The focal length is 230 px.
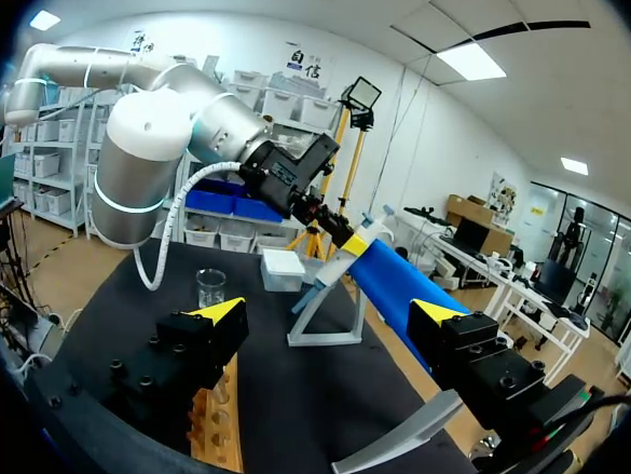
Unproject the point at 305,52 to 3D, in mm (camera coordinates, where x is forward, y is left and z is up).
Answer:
(1827, 138, 1938)

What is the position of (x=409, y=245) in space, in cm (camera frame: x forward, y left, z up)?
(291.7, -127.2, -12.8)

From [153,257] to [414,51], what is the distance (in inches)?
110.42

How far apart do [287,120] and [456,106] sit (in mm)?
2601

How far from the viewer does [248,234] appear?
2153mm

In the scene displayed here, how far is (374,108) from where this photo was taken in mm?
2232

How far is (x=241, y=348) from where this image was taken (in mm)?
388

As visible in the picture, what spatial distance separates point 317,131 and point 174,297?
5.414 ft

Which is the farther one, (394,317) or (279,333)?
(279,333)

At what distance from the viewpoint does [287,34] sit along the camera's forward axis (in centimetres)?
168.7

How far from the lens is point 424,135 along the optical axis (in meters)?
2.511

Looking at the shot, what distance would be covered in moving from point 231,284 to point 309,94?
85.16 inches

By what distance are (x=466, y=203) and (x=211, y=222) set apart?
10.563 feet

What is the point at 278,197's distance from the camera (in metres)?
0.265

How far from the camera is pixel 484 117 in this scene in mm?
2487

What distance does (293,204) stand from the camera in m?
0.275

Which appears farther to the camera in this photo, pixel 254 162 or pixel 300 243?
pixel 300 243

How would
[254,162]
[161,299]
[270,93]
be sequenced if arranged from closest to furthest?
[254,162]
[161,299]
[270,93]

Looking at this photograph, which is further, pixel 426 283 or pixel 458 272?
pixel 458 272

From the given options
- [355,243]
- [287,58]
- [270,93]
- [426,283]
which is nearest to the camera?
[426,283]

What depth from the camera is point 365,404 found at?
0.314 m

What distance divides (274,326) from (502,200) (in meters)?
4.771

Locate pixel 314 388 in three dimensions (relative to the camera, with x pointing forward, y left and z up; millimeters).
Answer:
(338, 6, -267)
